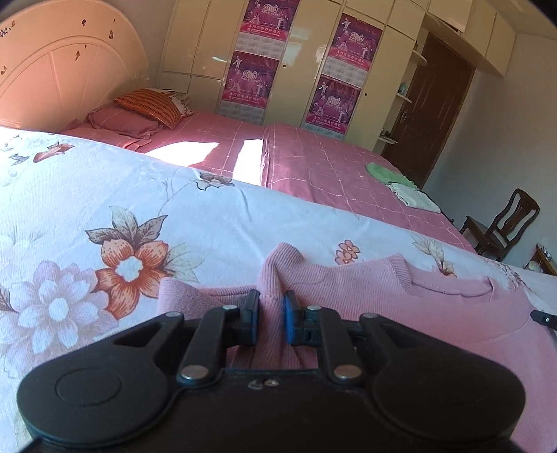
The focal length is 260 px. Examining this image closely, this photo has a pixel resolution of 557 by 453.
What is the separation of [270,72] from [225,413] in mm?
2250

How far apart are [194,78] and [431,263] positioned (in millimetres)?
2207

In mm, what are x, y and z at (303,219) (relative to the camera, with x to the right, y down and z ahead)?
(28, -16, 235)

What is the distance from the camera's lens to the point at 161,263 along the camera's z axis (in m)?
0.15

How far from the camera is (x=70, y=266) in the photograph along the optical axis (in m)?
0.13

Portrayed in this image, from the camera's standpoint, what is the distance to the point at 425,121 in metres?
2.48

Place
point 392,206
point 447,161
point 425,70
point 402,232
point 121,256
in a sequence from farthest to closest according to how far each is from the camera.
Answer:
1. point 447,161
2. point 425,70
3. point 392,206
4. point 402,232
5. point 121,256

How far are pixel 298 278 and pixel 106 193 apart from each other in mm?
169

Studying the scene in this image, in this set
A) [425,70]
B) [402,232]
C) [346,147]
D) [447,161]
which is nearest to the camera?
[402,232]

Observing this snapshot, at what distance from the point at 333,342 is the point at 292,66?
2.24 meters

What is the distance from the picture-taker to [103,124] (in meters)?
0.96

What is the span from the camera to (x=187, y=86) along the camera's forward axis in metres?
1.83

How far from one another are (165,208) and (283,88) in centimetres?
211.0

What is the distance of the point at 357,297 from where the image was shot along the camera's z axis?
6.80 inches

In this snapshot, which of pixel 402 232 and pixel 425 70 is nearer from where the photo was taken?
pixel 402 232

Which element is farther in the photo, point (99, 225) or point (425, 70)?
point (425, 70)

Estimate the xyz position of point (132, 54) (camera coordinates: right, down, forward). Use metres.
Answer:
(-0.853, -1.107, 1.114)

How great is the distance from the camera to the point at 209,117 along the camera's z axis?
1539 mm

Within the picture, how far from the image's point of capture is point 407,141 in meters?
2.63

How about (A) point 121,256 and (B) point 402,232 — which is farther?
(B) point 402,232

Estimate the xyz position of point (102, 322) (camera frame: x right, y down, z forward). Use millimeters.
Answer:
(-90, 45, 110)

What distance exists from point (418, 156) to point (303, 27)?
2.08 m

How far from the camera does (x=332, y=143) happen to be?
157.1cm
